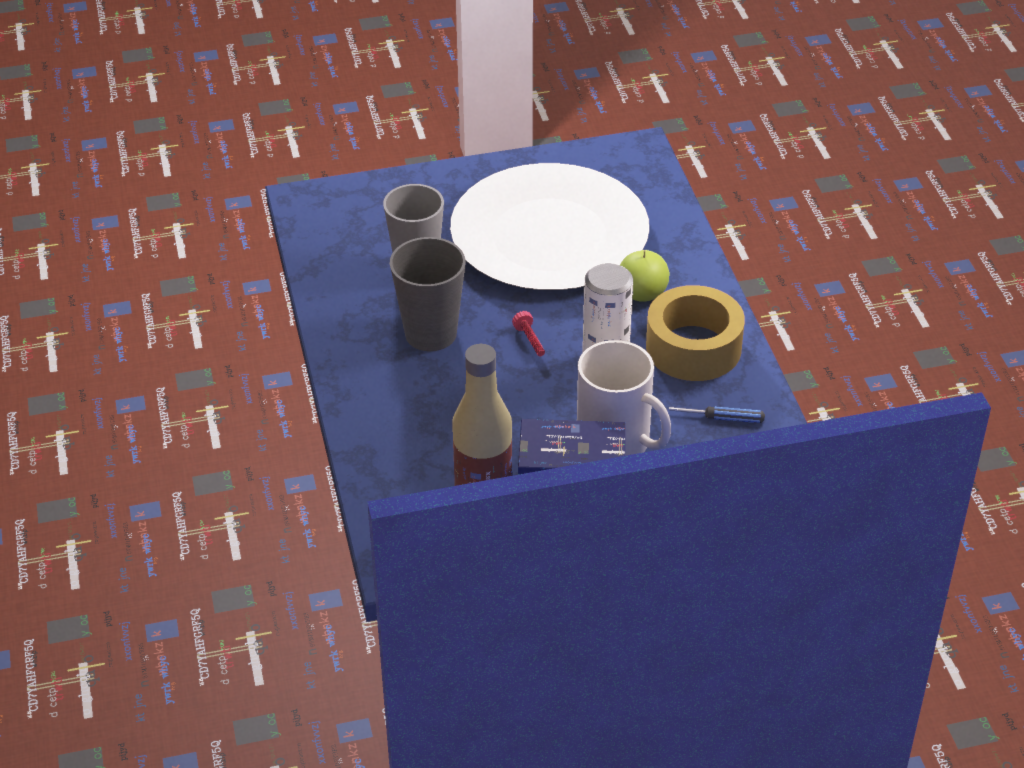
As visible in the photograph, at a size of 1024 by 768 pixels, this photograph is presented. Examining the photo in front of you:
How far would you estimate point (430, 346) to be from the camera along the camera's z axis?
2.23 m

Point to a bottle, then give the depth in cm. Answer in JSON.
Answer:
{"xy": [481, 423], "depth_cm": 193.1}

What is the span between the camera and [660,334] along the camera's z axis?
218.7 centimetres

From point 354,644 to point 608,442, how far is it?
97.1 cm

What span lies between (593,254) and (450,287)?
10.08 inches

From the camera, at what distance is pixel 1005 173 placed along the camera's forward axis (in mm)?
3661

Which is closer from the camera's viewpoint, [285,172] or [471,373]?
[471,373]

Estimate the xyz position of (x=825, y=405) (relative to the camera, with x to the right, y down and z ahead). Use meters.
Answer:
(0.519, 0.036, 3.215)

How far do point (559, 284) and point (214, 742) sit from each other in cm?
89.8

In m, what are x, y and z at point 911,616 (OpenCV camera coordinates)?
(0.384, 0.223, 1.864)

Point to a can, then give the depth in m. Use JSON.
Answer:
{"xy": [607, 304], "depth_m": 2.121}

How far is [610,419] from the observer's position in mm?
2062

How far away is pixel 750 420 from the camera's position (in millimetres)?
2145

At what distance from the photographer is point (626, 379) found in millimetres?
2123

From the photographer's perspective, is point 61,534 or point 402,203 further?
point 61,534

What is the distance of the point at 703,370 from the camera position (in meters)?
2.19

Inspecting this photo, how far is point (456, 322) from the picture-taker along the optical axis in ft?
7.32

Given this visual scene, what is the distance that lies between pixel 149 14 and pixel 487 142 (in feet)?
2.85

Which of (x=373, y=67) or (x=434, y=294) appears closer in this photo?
(x=434, y=294)
